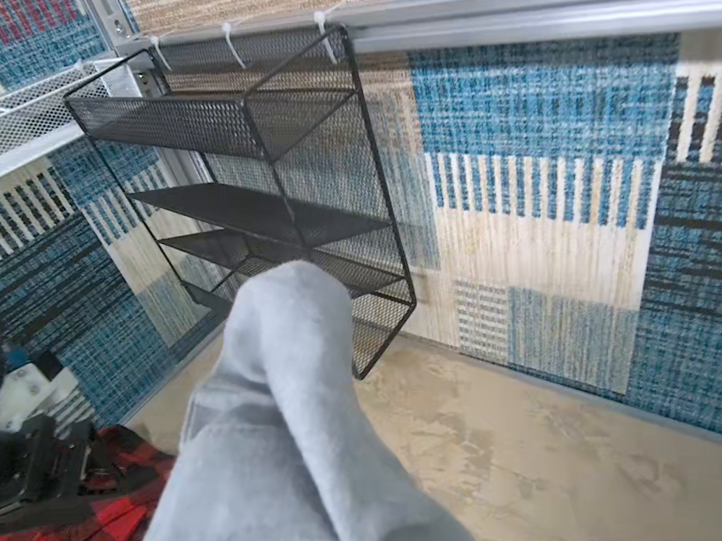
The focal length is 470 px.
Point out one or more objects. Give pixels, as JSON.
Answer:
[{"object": "black wire rack", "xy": [273, 188]}]

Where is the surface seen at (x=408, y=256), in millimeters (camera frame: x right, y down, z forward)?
(60, -15, 598)

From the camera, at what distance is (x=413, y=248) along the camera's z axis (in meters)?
0.58

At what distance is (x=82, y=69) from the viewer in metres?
0.60

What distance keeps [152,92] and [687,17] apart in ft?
1.85

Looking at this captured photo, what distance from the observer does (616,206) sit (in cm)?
41.9

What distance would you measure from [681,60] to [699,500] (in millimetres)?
342

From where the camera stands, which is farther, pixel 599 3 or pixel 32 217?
pixel 32 217

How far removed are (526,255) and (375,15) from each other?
0.26 metres

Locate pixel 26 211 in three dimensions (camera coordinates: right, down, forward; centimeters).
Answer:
(-42.9, -6.9, 60.7)

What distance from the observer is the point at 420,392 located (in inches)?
22.71

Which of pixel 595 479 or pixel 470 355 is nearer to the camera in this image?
pixel 595 479

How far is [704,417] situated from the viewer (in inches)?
18.67

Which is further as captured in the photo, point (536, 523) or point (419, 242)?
point (419, 242)

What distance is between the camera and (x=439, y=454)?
50.4 cm

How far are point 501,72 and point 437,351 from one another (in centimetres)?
33.2

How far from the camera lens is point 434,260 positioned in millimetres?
577

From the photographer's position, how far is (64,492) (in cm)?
36.3
